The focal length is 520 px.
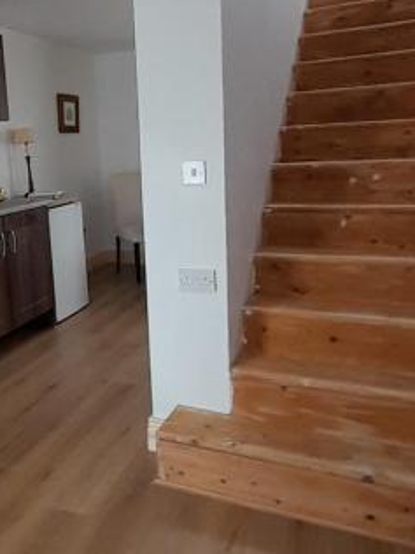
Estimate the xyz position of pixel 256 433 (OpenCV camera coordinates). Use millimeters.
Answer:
(162, 571, 2102)

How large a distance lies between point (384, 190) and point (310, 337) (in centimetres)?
84

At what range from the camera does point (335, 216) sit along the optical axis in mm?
2509

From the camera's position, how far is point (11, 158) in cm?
416

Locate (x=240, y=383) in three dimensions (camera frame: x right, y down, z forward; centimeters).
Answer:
(11, 39, 214)

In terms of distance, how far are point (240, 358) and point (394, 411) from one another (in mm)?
582

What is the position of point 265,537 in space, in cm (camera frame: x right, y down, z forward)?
(17, 84, 189)

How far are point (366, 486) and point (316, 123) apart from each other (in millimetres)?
1859

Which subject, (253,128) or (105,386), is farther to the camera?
(105,386)

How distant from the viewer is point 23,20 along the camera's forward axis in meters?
3.66

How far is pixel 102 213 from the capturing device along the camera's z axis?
5515mm

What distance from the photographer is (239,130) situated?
210 cm

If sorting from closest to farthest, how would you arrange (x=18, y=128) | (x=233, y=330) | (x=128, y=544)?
(x=128, y=544) → (x=233, y=330) → (x=18, y=128)

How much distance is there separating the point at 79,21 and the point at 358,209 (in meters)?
2.78

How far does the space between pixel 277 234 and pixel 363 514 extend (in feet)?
3.89

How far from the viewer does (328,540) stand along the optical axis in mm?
1892

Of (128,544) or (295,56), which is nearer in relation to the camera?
(128,544)

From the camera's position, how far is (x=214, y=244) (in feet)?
6.61

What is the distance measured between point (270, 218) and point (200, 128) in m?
0.78

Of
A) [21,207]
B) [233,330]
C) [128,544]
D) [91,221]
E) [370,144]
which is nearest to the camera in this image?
[128,544]

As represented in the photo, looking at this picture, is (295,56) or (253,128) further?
(295,56)

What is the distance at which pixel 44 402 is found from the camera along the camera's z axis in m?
2.71

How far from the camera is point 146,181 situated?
79.4 inches
